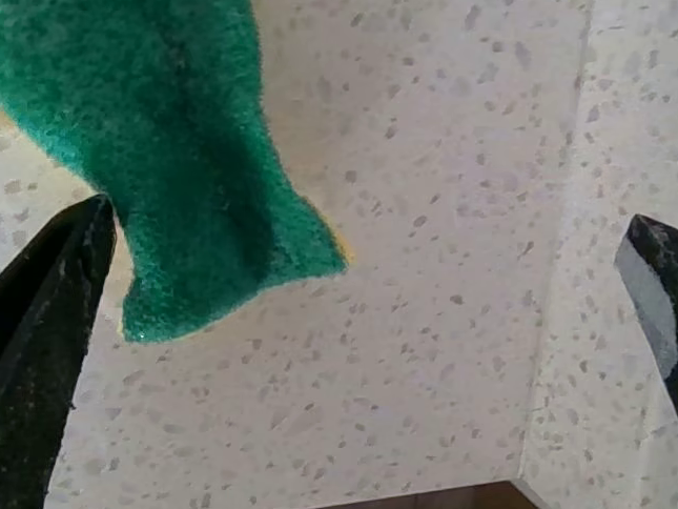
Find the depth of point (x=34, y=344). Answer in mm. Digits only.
87

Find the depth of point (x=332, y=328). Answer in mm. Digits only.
175

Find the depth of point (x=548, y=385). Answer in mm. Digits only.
199

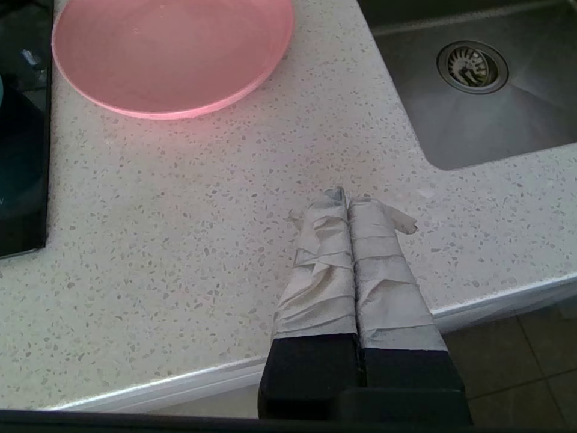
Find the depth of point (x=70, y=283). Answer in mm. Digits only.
268

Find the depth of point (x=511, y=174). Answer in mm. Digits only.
303

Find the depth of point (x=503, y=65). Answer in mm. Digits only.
606

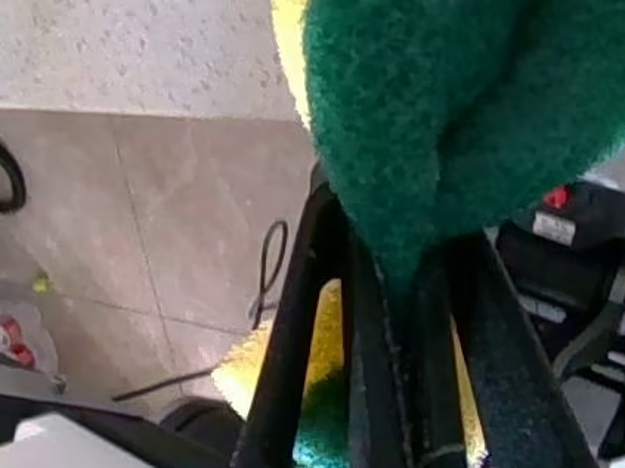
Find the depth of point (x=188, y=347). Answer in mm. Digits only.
1713

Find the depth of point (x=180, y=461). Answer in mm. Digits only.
491

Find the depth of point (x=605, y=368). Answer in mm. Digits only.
1143

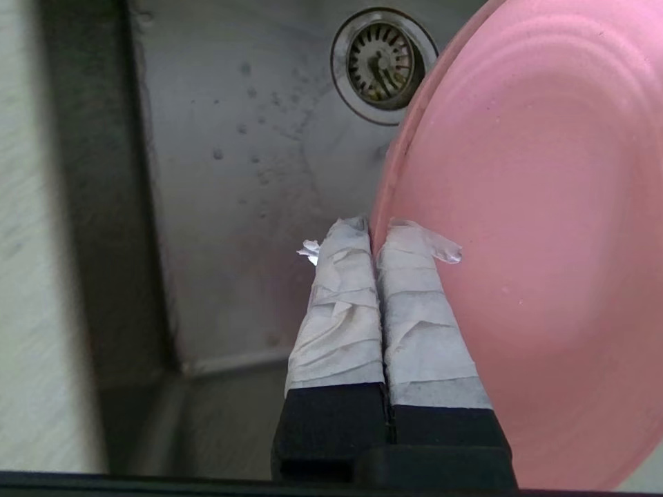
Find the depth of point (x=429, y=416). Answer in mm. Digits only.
76

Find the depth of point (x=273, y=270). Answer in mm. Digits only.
383

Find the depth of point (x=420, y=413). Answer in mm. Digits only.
76

